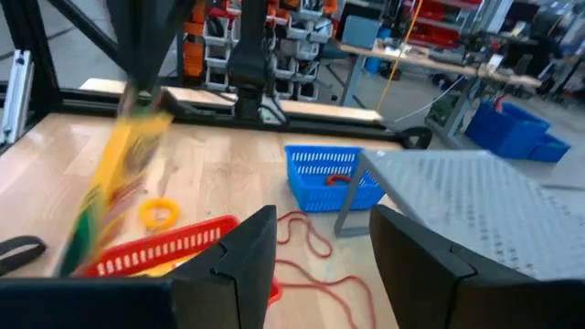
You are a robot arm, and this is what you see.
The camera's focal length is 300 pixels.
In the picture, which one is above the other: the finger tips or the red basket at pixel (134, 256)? The finger tips.
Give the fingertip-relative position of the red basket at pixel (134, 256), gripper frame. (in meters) Left: 0.163 metres, then down: 0.124 metres, then forward: 0.136 metres.
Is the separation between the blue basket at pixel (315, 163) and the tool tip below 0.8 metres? Yep.
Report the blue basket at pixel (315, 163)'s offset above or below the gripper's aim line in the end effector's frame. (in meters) Down: 0.120 metres.
